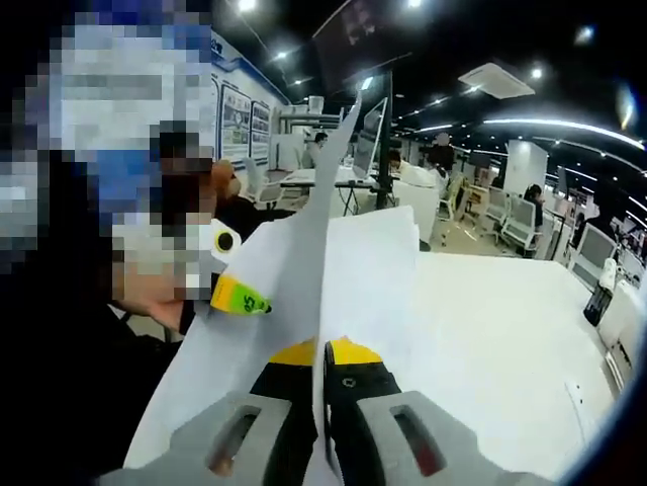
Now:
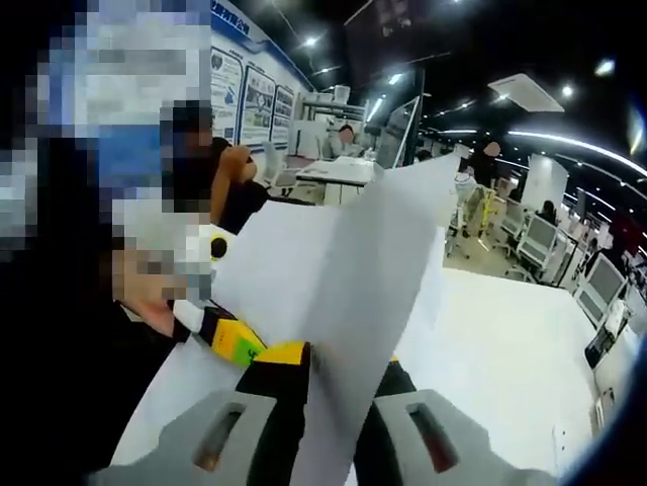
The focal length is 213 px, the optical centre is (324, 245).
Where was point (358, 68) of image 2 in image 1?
[329, 77]
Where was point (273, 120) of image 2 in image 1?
[251, 137]
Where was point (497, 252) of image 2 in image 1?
[486, 240]
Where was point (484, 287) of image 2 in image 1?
[470, 265]
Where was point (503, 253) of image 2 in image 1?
[492, 240]
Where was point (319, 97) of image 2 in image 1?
[295, 110]
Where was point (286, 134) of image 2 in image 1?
[265, 149]
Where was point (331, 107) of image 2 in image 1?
[307, 119]
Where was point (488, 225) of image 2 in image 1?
[473, 215]
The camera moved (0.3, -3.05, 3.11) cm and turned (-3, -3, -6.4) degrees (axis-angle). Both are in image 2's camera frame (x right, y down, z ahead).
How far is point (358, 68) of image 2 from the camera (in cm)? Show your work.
Same point in image 1: (329, 77)
Lens distortion: too large to triangulate
Depth by eye ~ 61.3 cm
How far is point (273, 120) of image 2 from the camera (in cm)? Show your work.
Same point in image 1: (251, 137)
Lens distortion: too large to triangulate
Depth by eye ~ 300.3 cm
